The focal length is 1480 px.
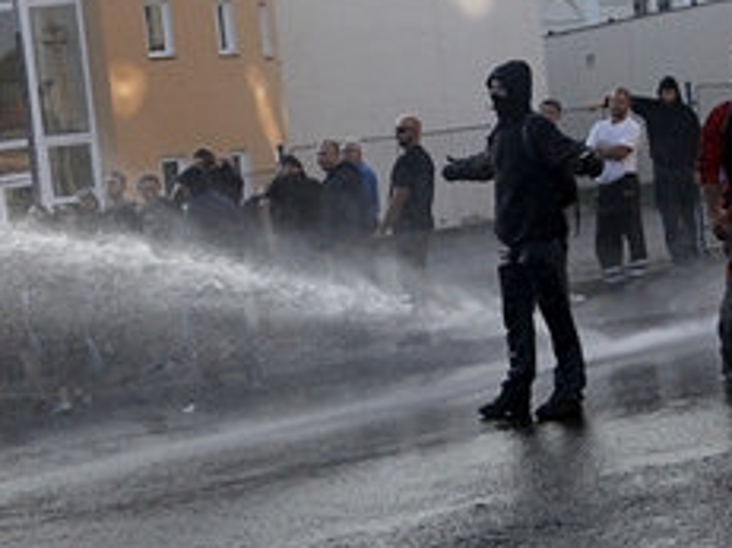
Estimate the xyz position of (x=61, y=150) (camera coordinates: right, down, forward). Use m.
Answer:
(-5.55, -2.26, 26.61)

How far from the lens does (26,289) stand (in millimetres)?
12445

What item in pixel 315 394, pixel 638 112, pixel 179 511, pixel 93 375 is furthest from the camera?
pixel 638 112

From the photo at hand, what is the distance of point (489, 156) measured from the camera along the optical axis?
8.66 m

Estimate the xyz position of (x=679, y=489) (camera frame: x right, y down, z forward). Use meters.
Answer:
(1.27, 0.88, 6.26)

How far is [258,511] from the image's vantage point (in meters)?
6.69

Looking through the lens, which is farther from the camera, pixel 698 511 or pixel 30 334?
pixel 30 334

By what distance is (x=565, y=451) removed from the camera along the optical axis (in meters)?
7.33

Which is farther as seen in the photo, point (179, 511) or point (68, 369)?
point (68, 369)

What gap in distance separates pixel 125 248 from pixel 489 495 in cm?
761

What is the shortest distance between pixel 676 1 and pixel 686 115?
2106 inches

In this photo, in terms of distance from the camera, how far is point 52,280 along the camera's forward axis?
12.6m

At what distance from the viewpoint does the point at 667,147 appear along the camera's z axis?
15635 mm

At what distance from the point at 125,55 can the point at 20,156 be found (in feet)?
8.95

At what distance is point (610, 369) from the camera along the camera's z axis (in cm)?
1009

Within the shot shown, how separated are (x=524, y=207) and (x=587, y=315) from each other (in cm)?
538

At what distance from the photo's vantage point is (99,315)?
12863mm

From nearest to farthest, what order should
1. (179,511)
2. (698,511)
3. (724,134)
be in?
(698,511)
(179,511)
(724,134)

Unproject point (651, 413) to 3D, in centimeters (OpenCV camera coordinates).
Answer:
(151, 74, 812)

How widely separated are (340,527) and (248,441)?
282cm

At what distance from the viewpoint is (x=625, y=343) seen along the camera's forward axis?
37.6 feet

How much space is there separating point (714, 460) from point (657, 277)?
9441 mm
